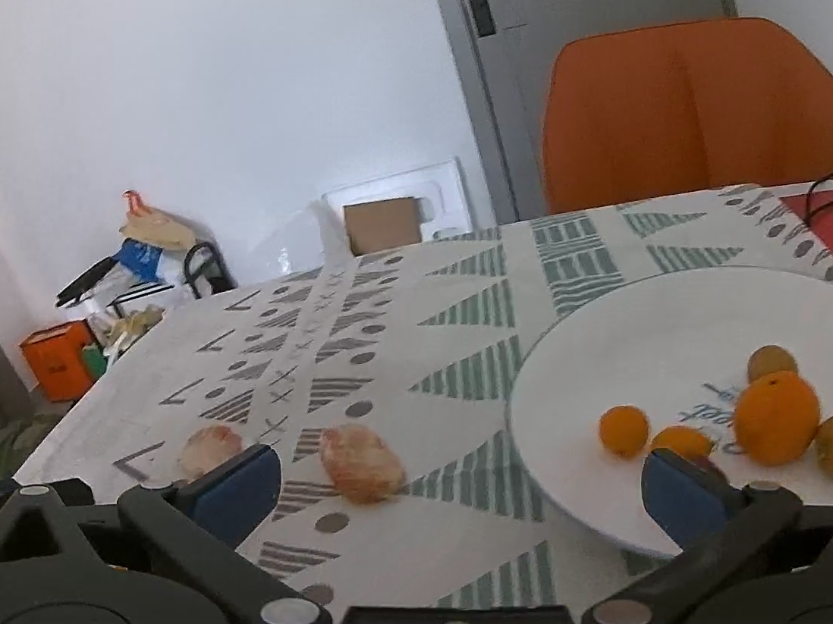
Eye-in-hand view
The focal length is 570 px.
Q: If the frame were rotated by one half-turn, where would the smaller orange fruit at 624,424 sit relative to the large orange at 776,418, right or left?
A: right
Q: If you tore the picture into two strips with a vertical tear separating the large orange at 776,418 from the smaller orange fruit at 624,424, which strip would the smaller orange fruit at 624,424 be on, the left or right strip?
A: left
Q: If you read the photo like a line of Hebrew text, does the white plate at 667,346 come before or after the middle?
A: before
